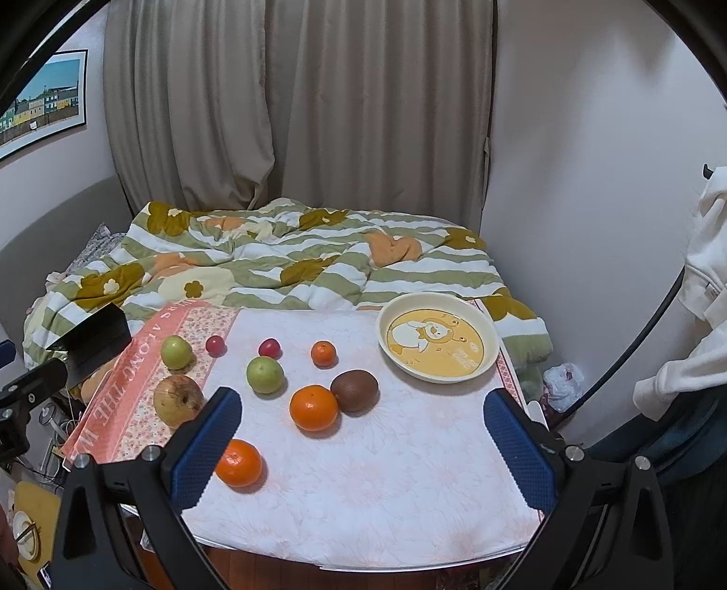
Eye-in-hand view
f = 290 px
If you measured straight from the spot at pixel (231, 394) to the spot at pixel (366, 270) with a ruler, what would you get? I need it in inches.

About 34.4 in

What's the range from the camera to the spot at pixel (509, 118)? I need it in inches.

About 39.5 in

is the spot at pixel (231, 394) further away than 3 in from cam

Yes

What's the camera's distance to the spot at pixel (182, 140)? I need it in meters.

About 1.133 m

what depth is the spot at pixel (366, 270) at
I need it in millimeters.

About 962 mm

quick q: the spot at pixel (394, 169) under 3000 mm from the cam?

Yes

